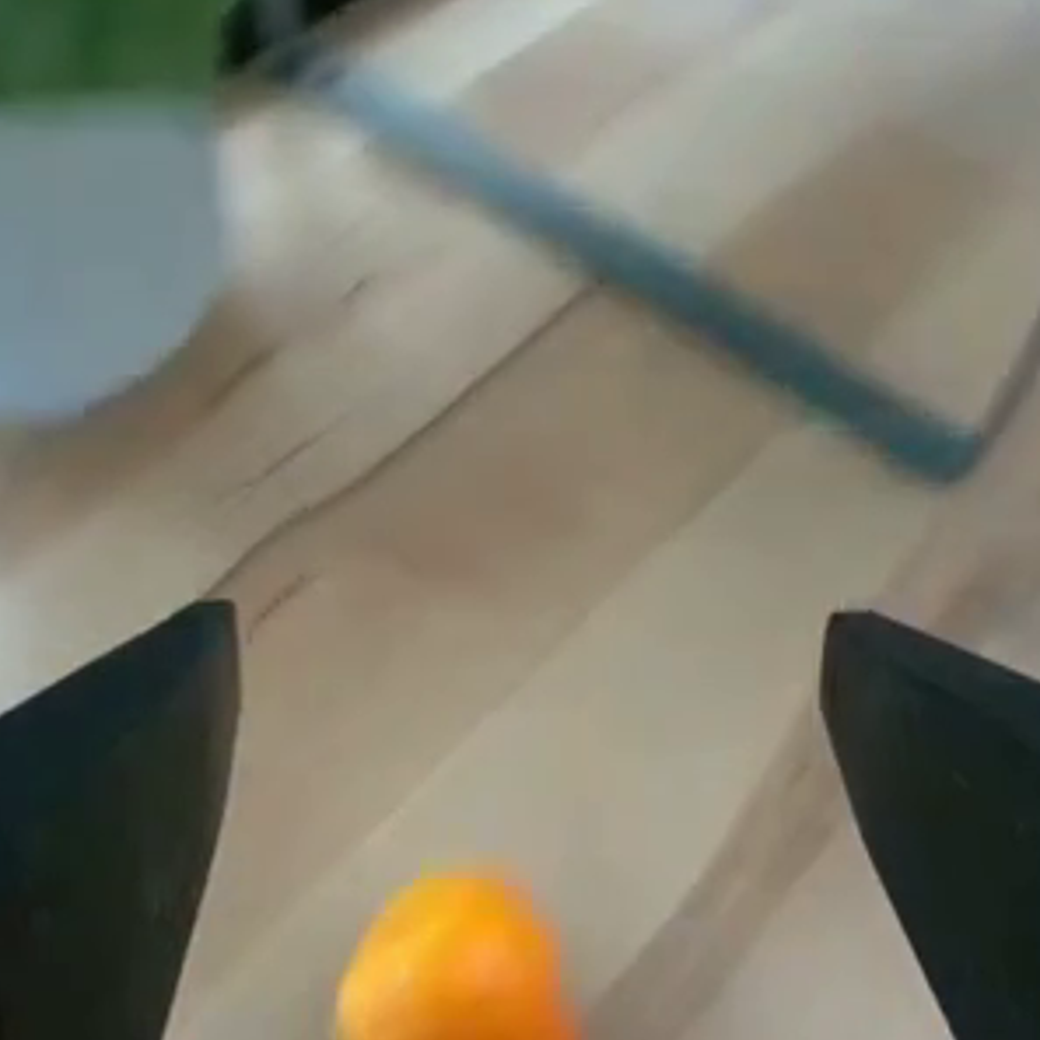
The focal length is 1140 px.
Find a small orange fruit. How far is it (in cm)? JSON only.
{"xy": [446, 1003], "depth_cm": 15.1}
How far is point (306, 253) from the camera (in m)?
0.271
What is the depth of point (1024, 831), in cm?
7.6
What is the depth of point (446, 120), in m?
0.299
